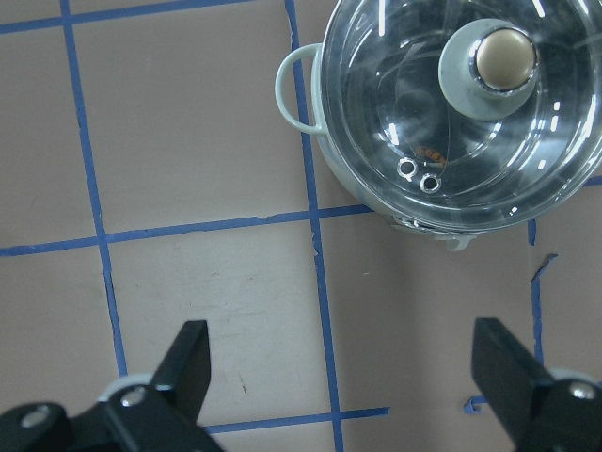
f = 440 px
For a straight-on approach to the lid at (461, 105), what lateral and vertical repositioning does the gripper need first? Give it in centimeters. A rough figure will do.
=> right by 9 centimeters and up by 9 centimeters
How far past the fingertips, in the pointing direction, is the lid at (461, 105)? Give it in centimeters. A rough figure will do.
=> 17 centimeters
